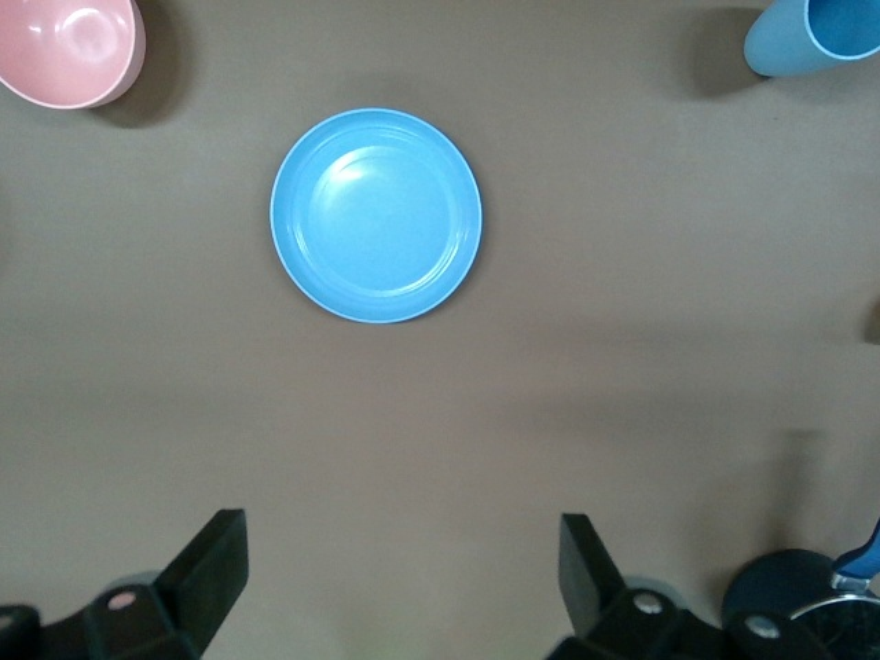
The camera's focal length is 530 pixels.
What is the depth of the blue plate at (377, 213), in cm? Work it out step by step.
Actual size ≈ 20.0 cm
Edges: (376, 109), (376, 322)
Size in the image = 322 − 109 = 213 px
Depth = focal length × actual size / size in the image = 530 × 20.0 / 213 = 49.8 cm
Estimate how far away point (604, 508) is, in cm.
59.7
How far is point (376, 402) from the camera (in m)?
0.567
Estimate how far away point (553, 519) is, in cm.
60.0
